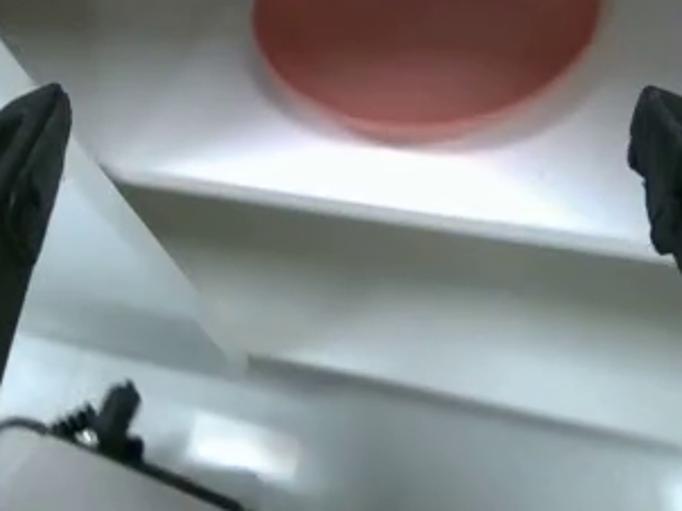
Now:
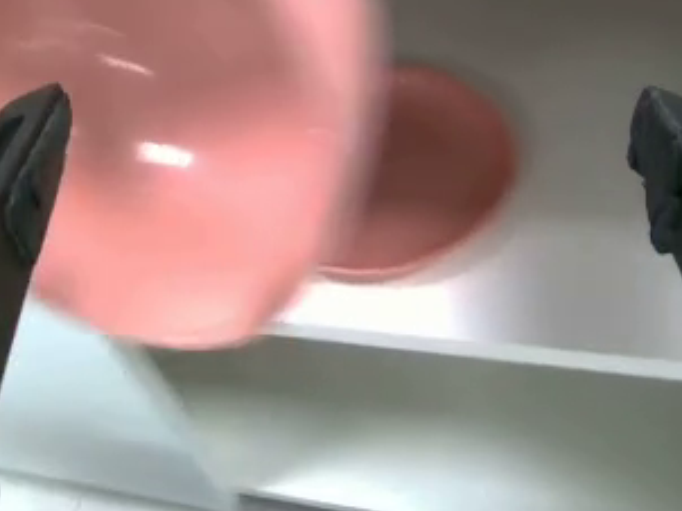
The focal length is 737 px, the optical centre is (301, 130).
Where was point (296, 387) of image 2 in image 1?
[309, 251]
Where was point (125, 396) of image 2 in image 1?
[116, 266]
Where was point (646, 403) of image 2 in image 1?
out of view
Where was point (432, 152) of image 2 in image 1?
out of view
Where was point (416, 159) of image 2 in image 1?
out of view
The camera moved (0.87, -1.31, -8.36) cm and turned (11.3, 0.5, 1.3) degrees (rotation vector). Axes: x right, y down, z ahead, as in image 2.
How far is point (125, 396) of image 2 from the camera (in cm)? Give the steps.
In image 1: (116, 266)
Lens distortion: small
Without the rotation = (116, 266) rotated by (-11.3, -0.5, -1.3) degrees = (103, 429)
Parallax in y = 429 - 396 = 33 px
Pixels from centre = 429 - 130 = 299 px
Depth = (focal length × move down - pixels from centre × move ahead) / parallax = (737 × (-1.31) - 299 × (-8.36)) / 33 = (-965.47 - (-2499.64)) / 33 = 1534.17 / 33 = 46.5 cm
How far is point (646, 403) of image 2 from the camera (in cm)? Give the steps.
In image 1: out of view, so can't triangulate
Estimated depth ≈ 58.6 cm
